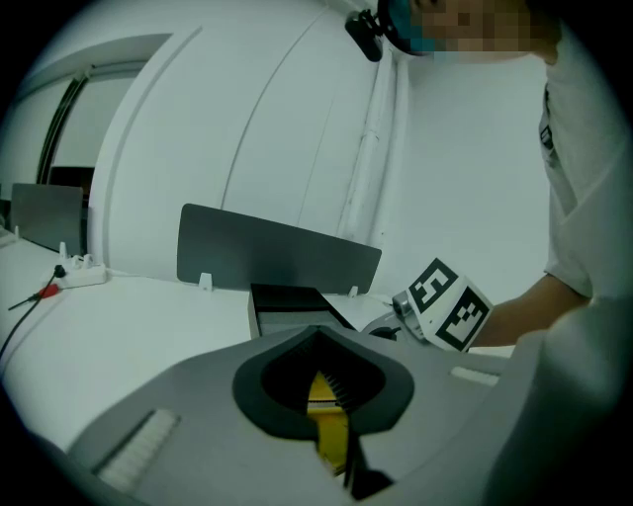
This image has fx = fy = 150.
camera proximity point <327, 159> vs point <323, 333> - Point <323, 333>
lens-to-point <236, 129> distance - 0.419 m
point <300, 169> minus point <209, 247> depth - 0.185 m
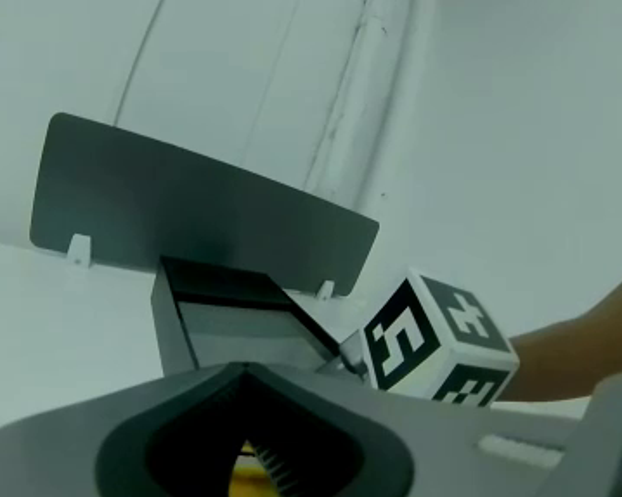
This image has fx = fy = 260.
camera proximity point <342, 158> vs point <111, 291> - Point <111, 291>
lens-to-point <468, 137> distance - 0.800 m
